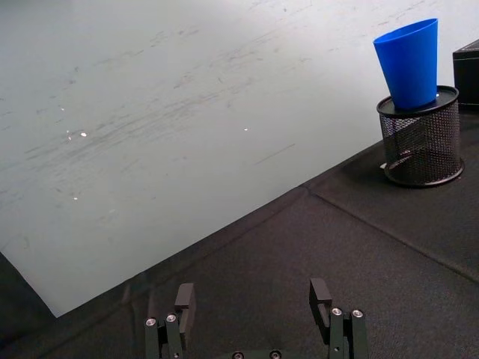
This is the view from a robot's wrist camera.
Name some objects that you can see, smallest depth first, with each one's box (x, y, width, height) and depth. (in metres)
blue plastic cup: [373, 19, 65, 91], 0.304 m
black mesh pen holder: [377, 86, 87, 101], 0.333 m

